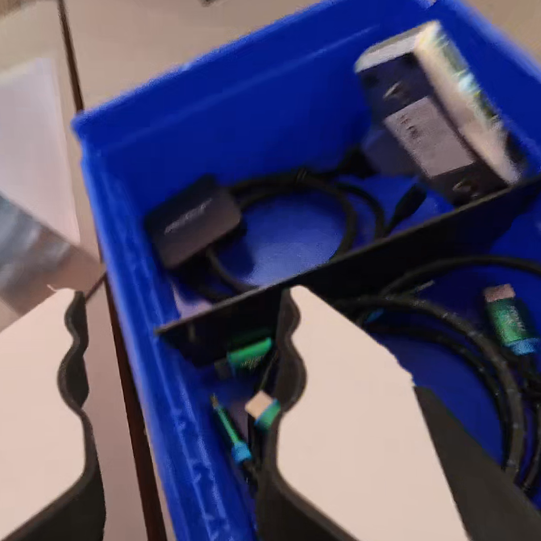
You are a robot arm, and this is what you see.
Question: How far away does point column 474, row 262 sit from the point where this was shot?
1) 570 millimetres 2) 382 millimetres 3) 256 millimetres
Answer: 3

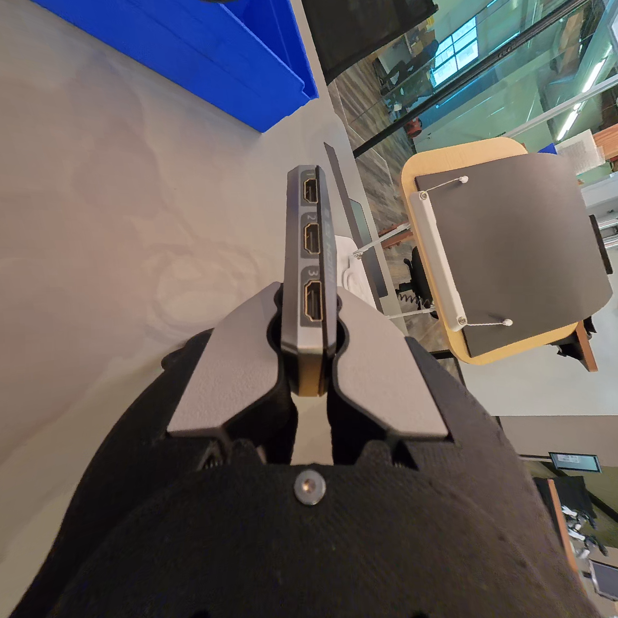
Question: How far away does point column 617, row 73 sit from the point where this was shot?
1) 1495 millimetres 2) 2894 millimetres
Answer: 2

